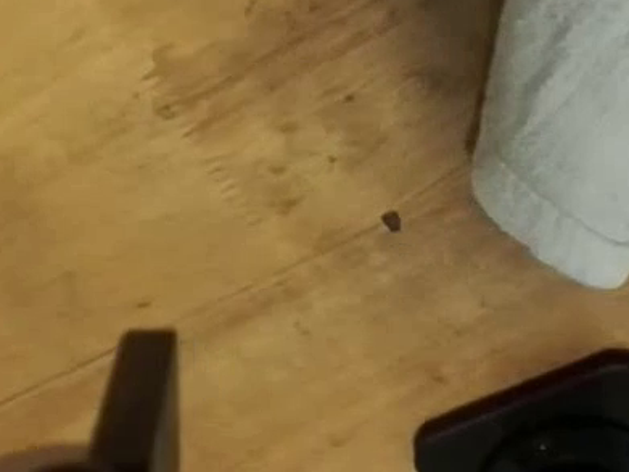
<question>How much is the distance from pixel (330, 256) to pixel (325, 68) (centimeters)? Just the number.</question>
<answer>5.8</answer>
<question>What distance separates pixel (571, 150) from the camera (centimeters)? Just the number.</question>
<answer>28.7</answer>
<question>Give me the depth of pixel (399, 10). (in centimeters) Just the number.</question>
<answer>28.8</answer>
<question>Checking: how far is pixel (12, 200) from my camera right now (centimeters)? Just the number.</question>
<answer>32.0</answer>
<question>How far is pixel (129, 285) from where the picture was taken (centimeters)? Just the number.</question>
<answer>33.6</answer>
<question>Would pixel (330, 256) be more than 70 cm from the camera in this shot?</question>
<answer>Nope</answer>
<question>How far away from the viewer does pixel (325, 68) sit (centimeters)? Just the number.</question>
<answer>29.7</answer>
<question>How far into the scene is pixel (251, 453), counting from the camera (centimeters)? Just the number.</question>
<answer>36.9</answer>
